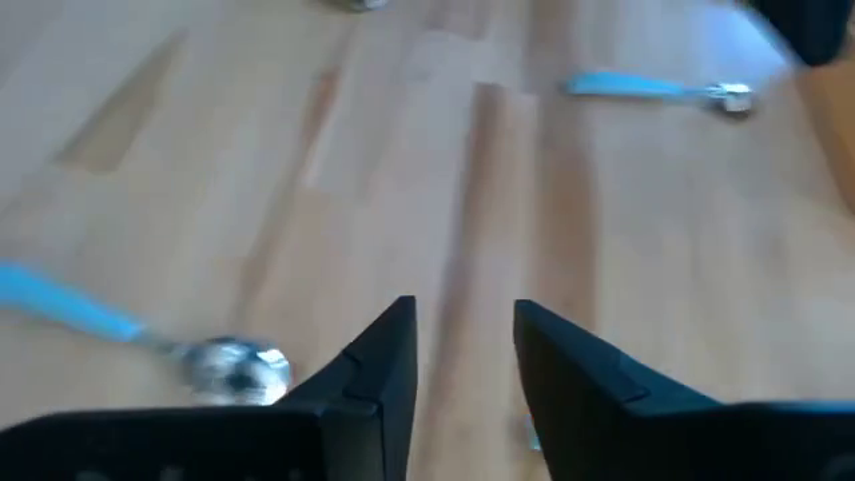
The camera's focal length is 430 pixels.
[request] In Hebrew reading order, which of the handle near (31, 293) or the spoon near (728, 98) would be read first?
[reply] the spoon
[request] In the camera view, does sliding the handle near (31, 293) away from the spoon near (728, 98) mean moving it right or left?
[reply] left
